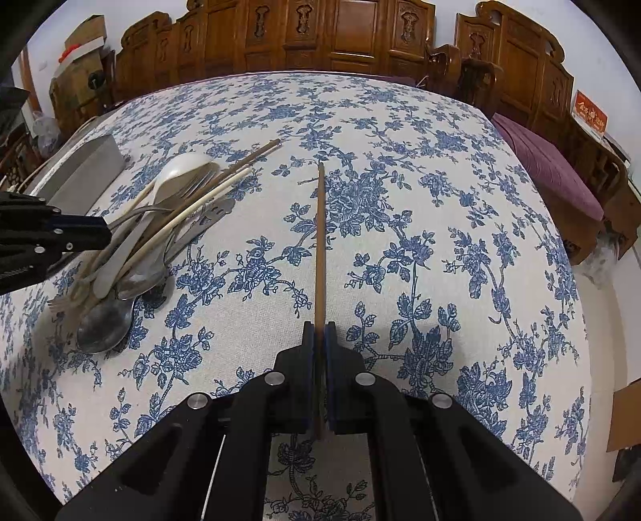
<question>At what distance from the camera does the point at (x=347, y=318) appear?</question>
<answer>13.5 centimetres from the camera.</answer>
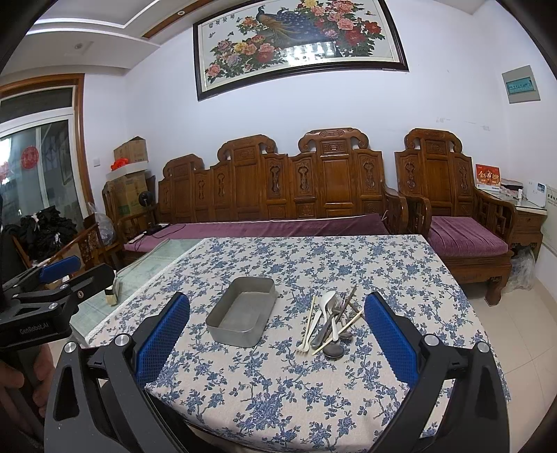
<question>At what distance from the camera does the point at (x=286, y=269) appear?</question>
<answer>72.3 centimetres from the camera.</answer>
